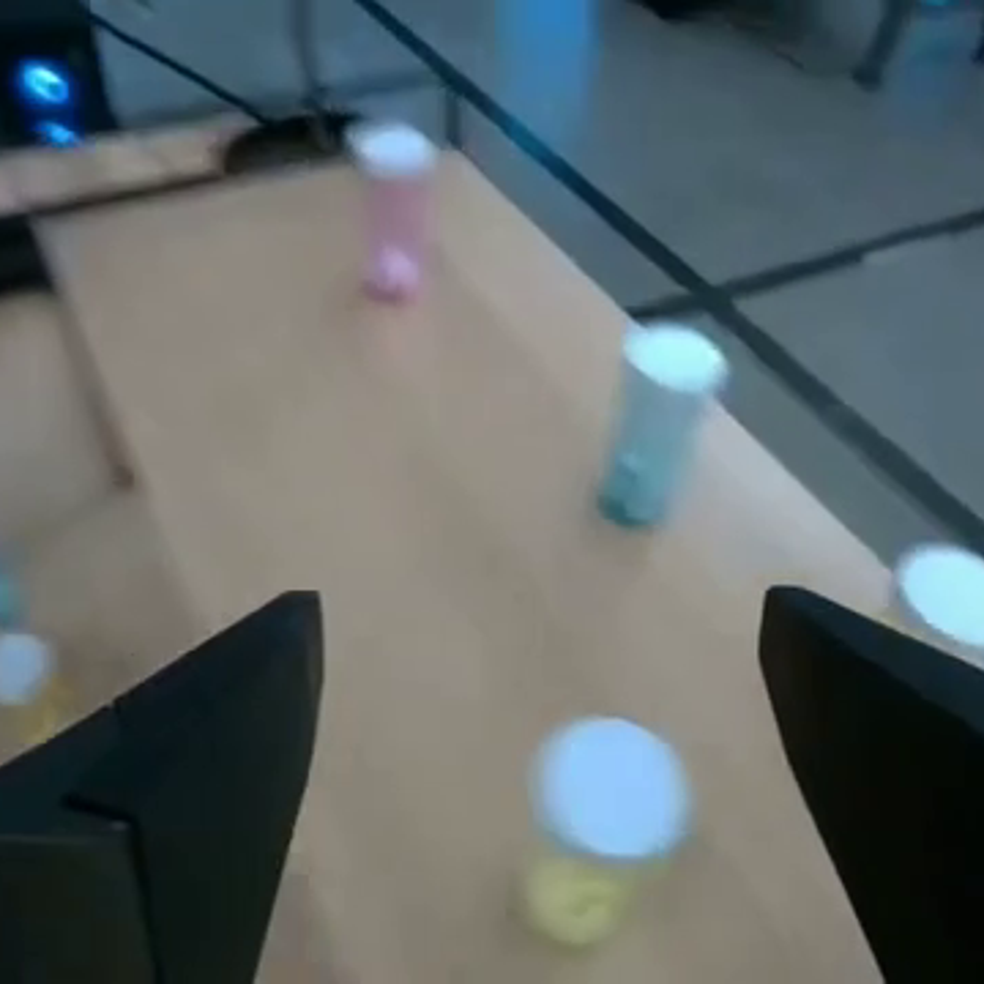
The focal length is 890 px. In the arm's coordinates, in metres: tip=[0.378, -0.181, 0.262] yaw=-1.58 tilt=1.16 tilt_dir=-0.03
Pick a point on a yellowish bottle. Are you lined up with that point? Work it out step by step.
Yellowish bottle: pixel (608, 769)
Where the gripper would land if lowered vertically: (498, 965)
Gap right in the image: about 0.016 m
Gap up in the image: about 0.014 m
Image right, in the arm's axes = (cos(yaw), sin(yaw)) = (cos(-1.58), sin(-1.58)) = (-0.009, -1.000)
Image up, in the arm's axes = (-sin(yaw), cos(yaw)) = (1.000, -0.009)
Move = gap right * image right + gap up * image up = 0.016 * (-0.009, -1.000) + 0.014 * (1.000, -0.009) = (0.014, -0.016) m
Goal = tip + move = (0.378, -0.181) + (0.014, -0.016) = (0.392, -0.197) m
Distance to move = sqrt(0.014^2 + (-0.016)^2) = 0.021 m
Lined up (within 0.02 m)? 0.021 >= 0.02, so no
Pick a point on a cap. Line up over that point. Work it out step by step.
Cap: pixel (6, 657)
Where the gripper would land if lowered vertically: (498, 965)
Gap right in the image: about -0.178 m
Gap up in the image: about 0.127 m
Image right, in the arm's axes = (cos(yaw), sin(yaw)) = (cos(-1.58), sin(-1.58)) = (-0.009, -1.000)
Image up, in the arm's axes = (-sin(yaw), cos(yaw)) = (1.000, -0.009)
Move = gap right * image right + gap up * image up = -0.178 * (-0.009, -1.000) + 0.127 * (1.000, -0.009) = (0.129, 0.177) m
Goal = tip + move = (0.378, -0.181) + (0.129, 0.177) = (0.507, -0.004) m
Distance to move = sqrt(0.129^2 + 0.177^2) = 0.219 m
Lined up before the move (within 0.02 m)? 0.219 >= 0.02, so no
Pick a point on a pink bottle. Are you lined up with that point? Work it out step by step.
Pink bottle: pixel (394, 154)
Where the gripper would land if lowered vertically: (498, 965)
Gap right in the image: about -0.038 m
Gap up in the image: about 0.240 m
Image right, in the arm's axes = (cos(yaw), sin(yaw)) = (cos(-1.58), sin(-1.58)) = (-0.009, -1.000)
Image up, in the arm's axes = (-sin(yaw), cos(yaw)) = (1.000, -0.009)
Move = gap right * image right + gap up * image up = -0.038 * (-0.009, -1.000) + 0.240 * (1.000, -0.009) = (0.240, 0.036) m
Goal = tip + move = (0.378, -0.181) + (0.240, 0.036) = (0.618, -0.145) m
Distance to move = sqrt(0.240^2 + 0.036^2) = 0.243 m
Lined up (within 0.02 m)? 0.243 >= 0.02, so no
